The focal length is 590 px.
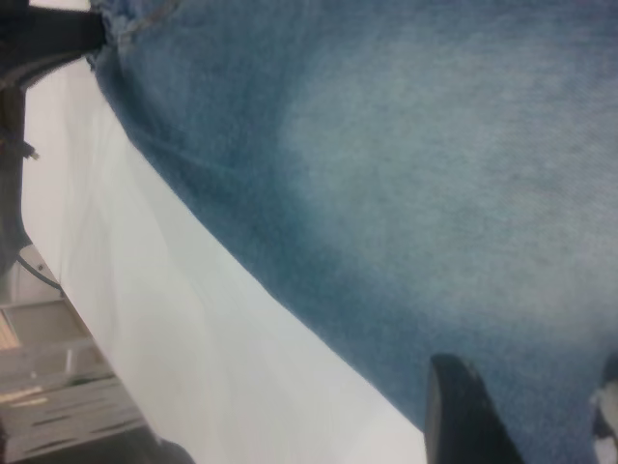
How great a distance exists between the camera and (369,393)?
0.264 metres

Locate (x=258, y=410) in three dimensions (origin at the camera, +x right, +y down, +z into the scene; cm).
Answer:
(-2.6, 9.9, 33.8)

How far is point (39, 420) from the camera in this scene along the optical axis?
4.104ft

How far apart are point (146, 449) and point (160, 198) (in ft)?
3.209

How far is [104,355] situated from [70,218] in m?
0.135

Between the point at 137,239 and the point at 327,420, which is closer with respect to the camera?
the point at 327,420

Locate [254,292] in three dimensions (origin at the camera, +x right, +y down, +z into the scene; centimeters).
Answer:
(-2.8, 3.1, 32.9)

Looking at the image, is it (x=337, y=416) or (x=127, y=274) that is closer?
(x=337, y=416)

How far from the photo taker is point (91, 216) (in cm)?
51.5

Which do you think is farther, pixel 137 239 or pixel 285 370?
pixel 137 239

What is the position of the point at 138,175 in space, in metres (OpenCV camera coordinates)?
(-0.121, -0.045, 0.432)

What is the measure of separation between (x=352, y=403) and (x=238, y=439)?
112 millimetres

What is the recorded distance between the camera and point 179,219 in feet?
1.280

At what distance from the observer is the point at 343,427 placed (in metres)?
0.282

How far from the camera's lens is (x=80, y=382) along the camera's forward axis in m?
1.452

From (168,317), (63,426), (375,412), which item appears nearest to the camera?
(375,412)

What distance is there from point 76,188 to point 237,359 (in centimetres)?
27.6

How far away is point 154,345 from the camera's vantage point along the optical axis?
1.442 feet

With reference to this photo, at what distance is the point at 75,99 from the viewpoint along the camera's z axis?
519 millimetres

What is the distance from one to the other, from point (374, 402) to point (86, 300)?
364 mm

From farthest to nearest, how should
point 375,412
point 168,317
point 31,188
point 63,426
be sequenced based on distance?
point 63,426 → point 31,188 → point 168,317 → point 375,412

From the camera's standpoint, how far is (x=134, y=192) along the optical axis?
44.1cm

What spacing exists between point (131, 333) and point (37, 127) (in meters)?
0.274
